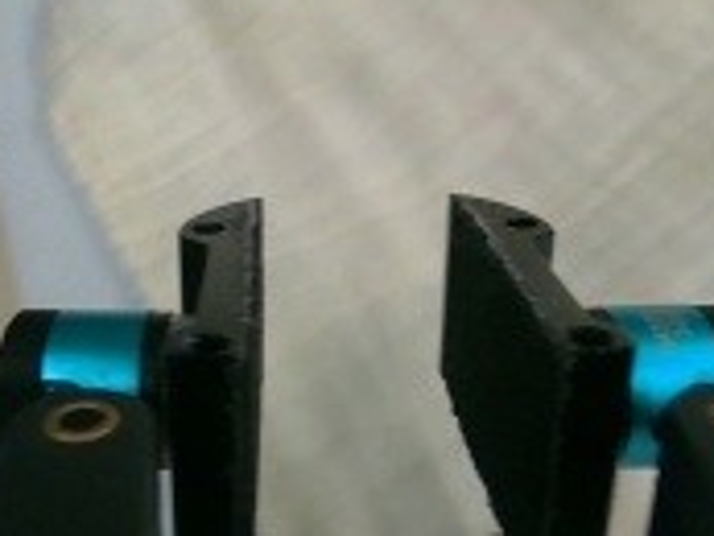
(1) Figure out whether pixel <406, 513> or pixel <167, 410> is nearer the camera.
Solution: pixel <167, 410>
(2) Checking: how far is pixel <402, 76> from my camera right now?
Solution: 190 mm
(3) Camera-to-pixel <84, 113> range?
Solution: 191 mm
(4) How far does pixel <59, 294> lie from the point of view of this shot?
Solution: 168 mm
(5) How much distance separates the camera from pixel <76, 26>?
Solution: 205 mm
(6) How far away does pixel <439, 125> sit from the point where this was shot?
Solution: 183 mm
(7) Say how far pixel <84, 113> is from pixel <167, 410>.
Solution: 132 mm
